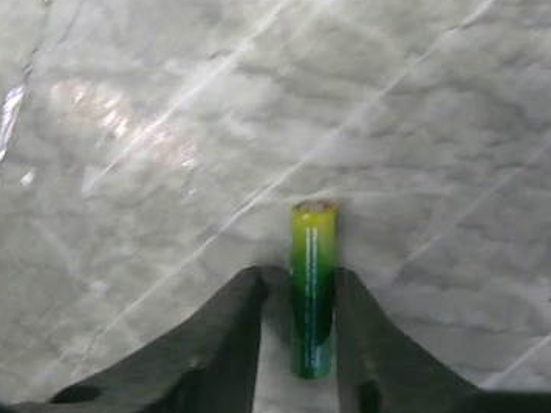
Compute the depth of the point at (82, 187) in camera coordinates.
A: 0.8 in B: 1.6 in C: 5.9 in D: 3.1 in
C

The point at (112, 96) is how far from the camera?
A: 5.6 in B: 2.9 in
A

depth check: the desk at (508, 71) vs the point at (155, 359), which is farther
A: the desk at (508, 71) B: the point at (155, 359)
A

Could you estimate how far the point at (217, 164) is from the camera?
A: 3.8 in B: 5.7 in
B

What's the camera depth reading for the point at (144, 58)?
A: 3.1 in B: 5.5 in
B

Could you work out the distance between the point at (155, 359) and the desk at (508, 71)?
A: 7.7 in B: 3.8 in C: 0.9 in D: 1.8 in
B

